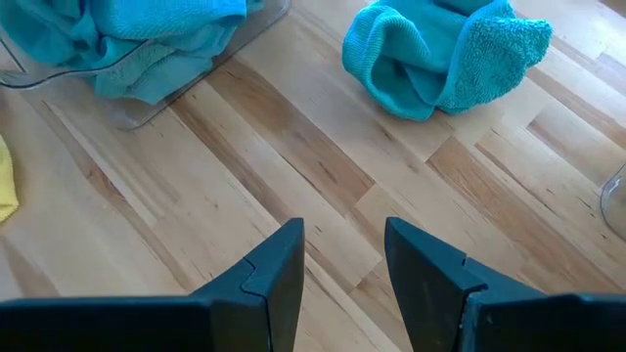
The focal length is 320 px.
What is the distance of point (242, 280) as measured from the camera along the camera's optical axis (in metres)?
0.06

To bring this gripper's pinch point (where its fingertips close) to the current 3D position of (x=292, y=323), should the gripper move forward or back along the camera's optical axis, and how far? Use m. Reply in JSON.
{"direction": "back", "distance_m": 0.026}

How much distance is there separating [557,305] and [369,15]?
27.0 cm

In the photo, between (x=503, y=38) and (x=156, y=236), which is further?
(x=156, y=236)

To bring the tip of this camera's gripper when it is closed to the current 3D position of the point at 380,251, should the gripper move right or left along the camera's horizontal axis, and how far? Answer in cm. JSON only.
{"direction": "right", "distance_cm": 4.4}

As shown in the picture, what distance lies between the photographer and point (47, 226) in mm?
295

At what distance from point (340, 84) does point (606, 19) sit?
27.4 cm

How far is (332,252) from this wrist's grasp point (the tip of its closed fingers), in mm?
175

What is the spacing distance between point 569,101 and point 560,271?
15.9 cm

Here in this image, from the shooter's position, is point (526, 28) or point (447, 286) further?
point (526, 28)

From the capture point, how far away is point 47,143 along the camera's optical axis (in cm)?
31.5

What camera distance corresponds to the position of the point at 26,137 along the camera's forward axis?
31.7cm

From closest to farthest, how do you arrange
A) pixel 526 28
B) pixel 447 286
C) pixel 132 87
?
pixel 447 286, pixel 526 28, pixel 132 87

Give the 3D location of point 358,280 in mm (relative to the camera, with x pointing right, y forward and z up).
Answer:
(35, 271, -89)

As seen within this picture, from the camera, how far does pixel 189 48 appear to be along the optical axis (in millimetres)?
276

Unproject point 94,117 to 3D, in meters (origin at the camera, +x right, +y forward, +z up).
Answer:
(-0.227, 0.318, 0.060)

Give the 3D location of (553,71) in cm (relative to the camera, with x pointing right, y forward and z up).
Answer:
(22.9, 30.5, 10.2)

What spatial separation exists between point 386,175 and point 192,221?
0.18 metres

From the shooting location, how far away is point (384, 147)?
29.7 cm

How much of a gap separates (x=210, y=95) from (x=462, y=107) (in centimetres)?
23.8

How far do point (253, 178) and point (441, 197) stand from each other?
17.2cm

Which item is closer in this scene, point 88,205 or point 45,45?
point 45,45

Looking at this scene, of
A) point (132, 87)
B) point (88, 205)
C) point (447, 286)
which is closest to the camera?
point (447, 286)

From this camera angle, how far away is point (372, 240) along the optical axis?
0.28 metres

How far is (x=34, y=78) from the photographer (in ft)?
1.09

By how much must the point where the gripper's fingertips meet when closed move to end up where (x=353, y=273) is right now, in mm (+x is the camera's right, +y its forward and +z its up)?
(20, 164, -65)

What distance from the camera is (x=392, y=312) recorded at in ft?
0.87
